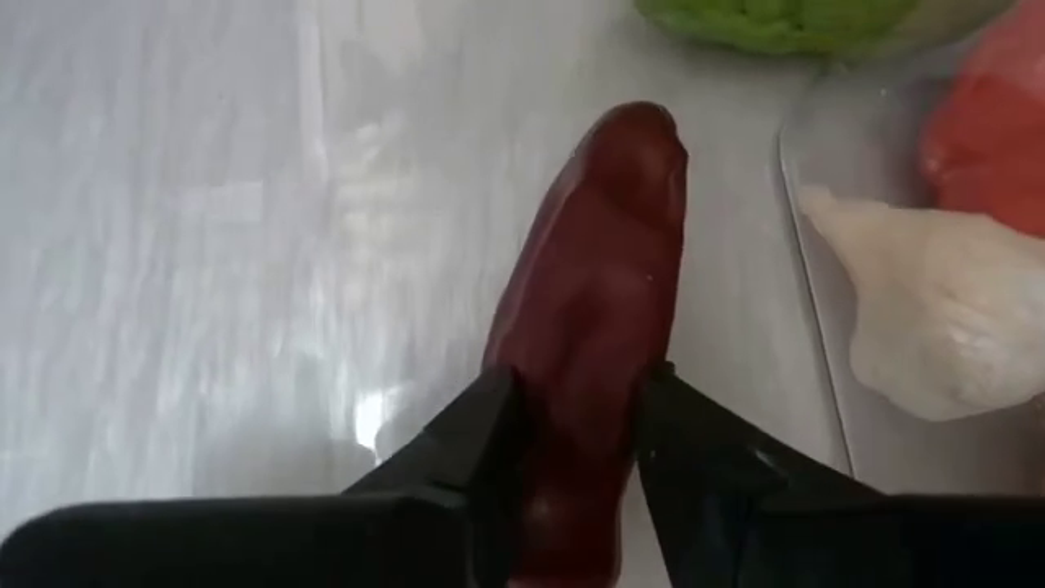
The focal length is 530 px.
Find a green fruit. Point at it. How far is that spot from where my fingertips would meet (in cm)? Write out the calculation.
Where the fingertips would meet: at (576, 391), depth ≈ 11.0 cm
Green fruit: at (825, 26), depth ≈ 14.0 cm
Ahead = object depth - fingertip depth = 14.0 - 11.0 = 3.0 cm
Right of the fingertips ≈ 6.9 cm
Down from the fingertips ≈ -9.2 cm
Straight-line distance = sqrt(ahead^2 + right^2 + down^2) = sqrt(3.0^2 + 6.9^2 + (-9.2)^2) = 11.9 cm
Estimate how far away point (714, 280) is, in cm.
14.2
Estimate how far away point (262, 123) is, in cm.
13.8
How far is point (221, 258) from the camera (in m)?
0.130
